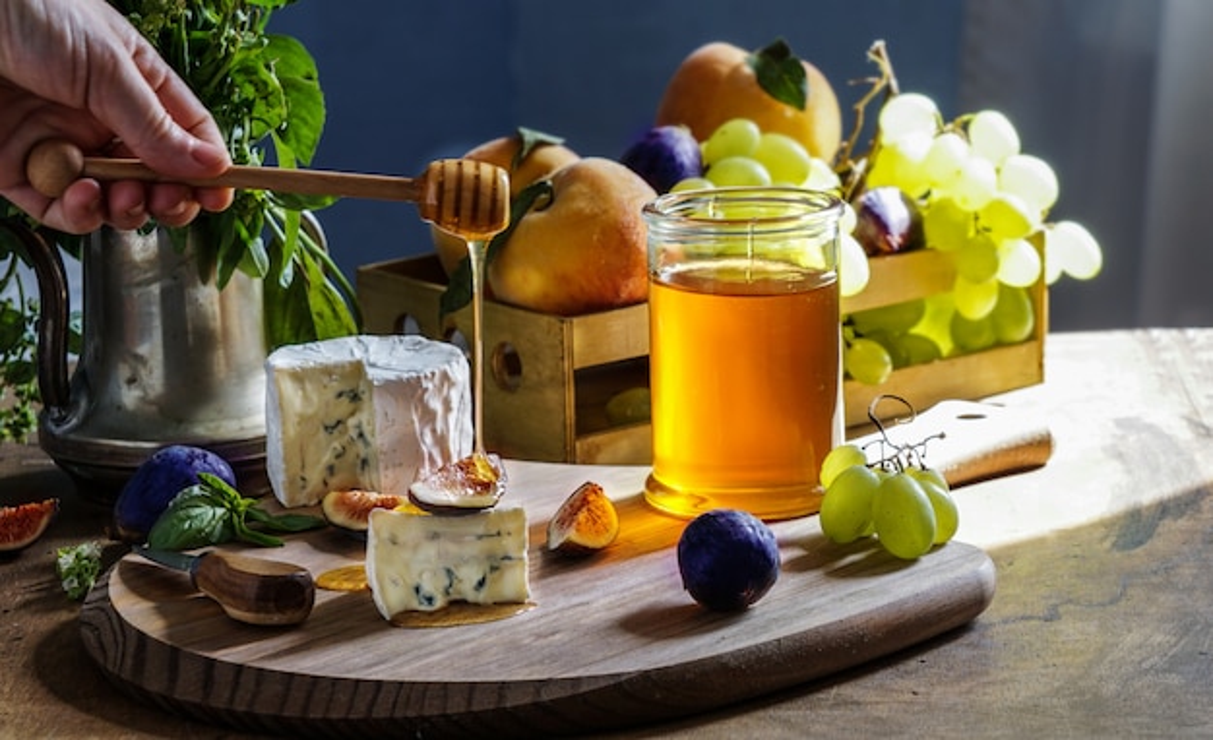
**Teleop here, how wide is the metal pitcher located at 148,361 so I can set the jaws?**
11 cm

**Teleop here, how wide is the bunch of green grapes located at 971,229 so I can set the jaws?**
10 cm

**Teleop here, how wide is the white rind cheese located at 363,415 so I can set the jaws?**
8 cm

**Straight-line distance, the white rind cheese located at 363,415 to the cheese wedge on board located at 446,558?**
12 cm

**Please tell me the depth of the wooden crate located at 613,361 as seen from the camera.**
110 cm

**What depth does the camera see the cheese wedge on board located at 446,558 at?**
90 cm

